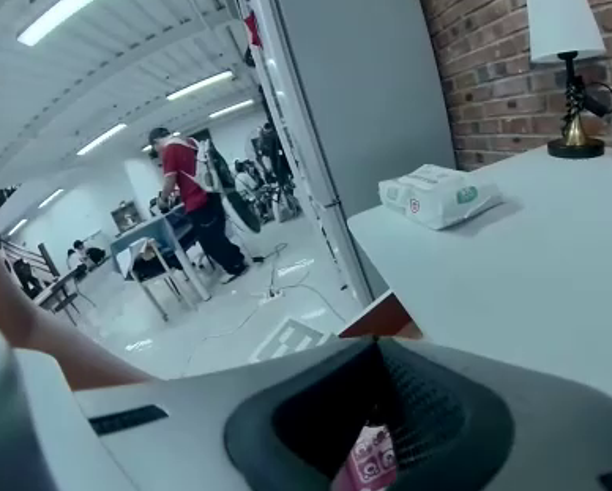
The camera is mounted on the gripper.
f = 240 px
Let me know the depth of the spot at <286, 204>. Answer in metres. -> 3.51
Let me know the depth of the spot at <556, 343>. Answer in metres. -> 0.10
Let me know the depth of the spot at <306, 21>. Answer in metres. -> 0.56
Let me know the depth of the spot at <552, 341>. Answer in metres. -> 0.10
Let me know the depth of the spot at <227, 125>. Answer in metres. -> 4.34
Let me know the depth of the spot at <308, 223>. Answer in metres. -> 2.99
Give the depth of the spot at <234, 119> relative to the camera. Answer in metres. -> 4.31
